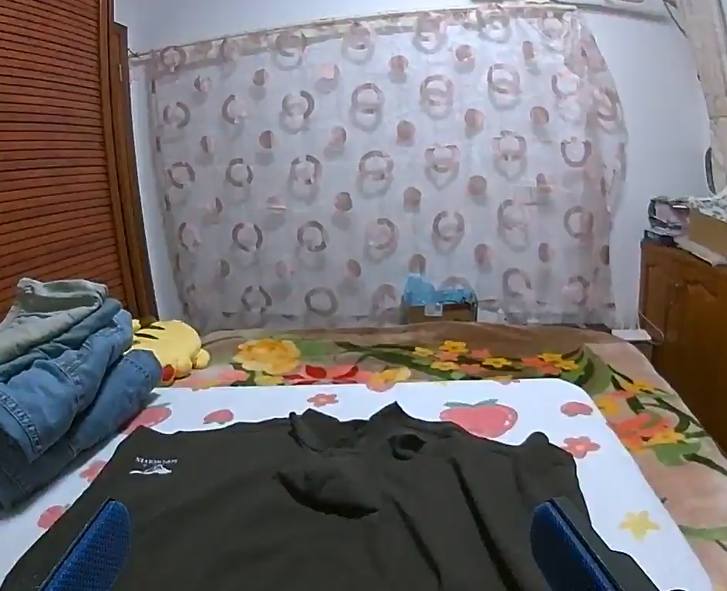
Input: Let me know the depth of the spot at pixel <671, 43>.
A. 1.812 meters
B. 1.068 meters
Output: A.
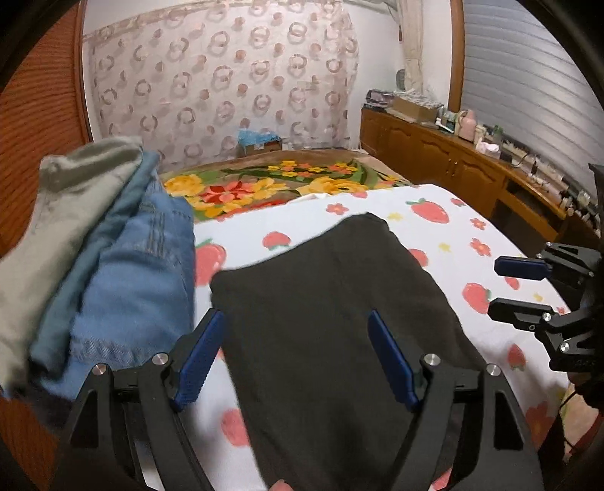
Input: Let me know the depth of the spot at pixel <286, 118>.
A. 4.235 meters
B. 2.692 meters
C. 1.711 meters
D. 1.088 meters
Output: C.
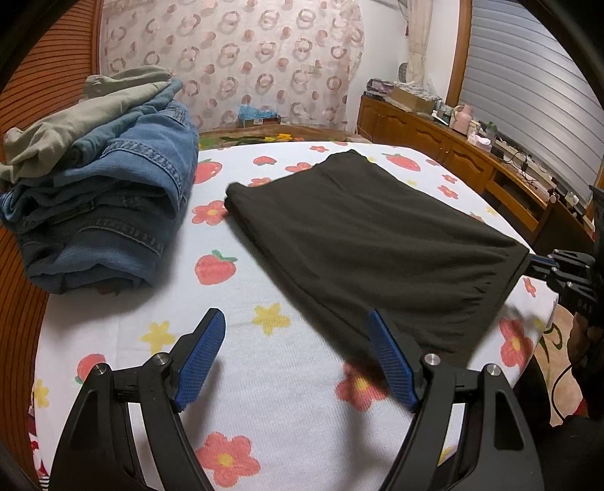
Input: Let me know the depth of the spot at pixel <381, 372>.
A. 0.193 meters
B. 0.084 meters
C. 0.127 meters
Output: C.
